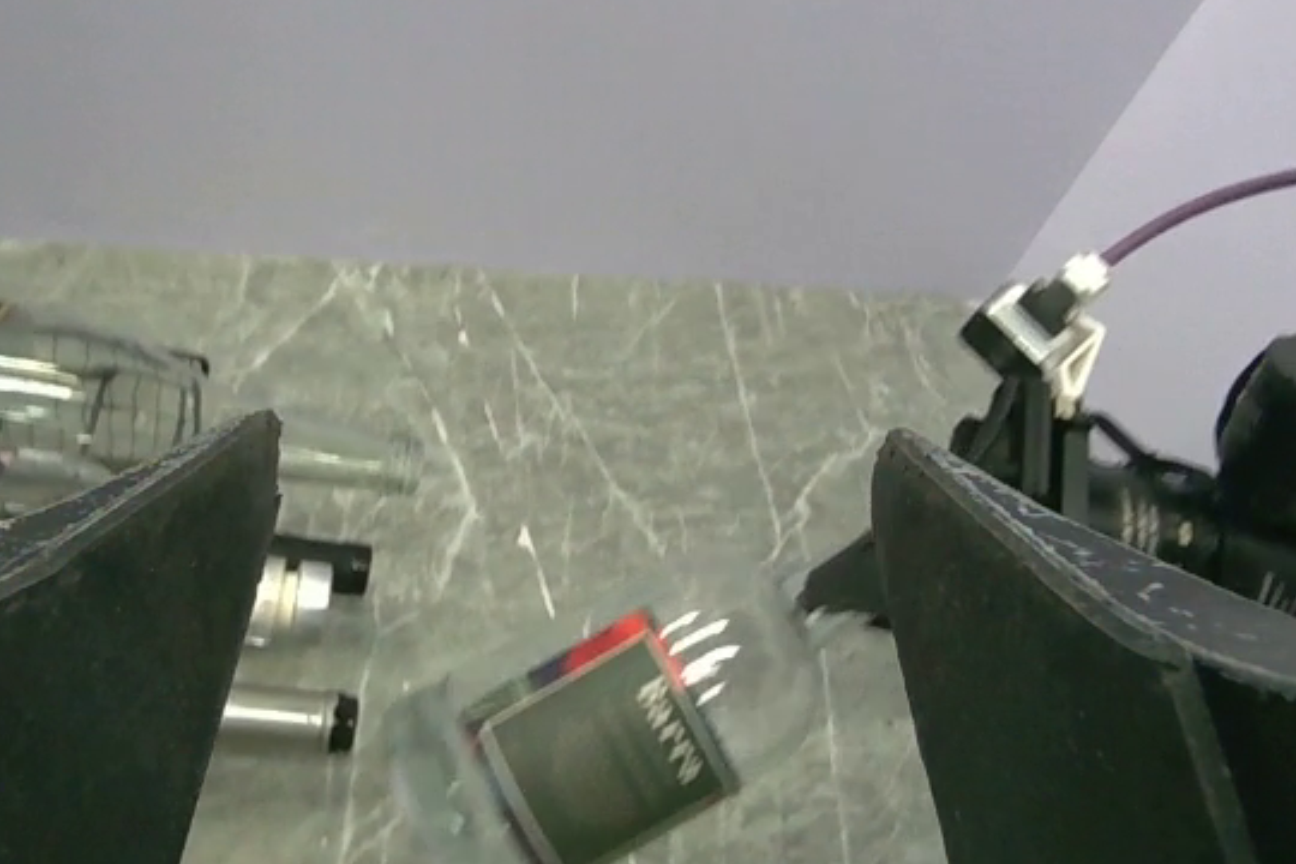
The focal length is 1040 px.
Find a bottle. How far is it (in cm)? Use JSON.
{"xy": [601, 726], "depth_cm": 36.5}
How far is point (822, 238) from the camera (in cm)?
101.5
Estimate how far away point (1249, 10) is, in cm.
91.6
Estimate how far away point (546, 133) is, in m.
0.832
